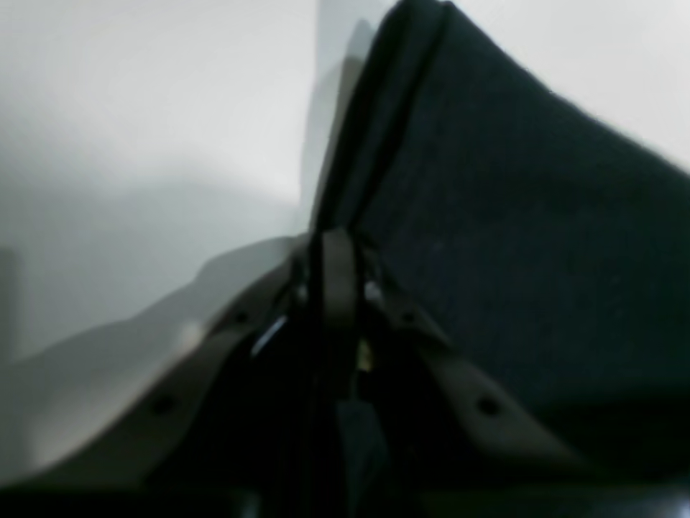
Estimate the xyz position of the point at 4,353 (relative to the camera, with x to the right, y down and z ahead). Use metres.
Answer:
(-0.090, 0.025, 0.098)

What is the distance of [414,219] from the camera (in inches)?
5.20

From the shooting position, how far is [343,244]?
0.369ft

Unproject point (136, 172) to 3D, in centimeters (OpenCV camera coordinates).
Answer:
(-5.7, -2.4, 10.4)

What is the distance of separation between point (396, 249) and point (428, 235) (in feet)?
0.043

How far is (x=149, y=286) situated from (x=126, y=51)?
63 mm

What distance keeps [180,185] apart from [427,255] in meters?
0.081

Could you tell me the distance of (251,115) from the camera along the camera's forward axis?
113mm

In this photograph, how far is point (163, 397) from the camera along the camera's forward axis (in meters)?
0.063

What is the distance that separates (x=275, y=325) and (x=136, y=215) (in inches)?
2.12

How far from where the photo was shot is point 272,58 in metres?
0.114

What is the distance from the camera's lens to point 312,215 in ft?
0.395

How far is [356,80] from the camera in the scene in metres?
0.122

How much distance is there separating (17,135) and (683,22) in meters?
0.253

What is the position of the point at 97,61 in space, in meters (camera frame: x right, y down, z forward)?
(-0.065, -0.052, 0.099)

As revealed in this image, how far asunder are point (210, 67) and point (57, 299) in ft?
0.250

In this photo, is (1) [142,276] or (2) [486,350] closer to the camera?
(1) [142,276]

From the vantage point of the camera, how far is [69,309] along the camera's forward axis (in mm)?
102

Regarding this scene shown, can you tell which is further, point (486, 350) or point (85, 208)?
point (486, 350)

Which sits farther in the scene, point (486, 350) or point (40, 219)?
point (486, 350)

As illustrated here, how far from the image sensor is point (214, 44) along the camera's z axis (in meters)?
0.108
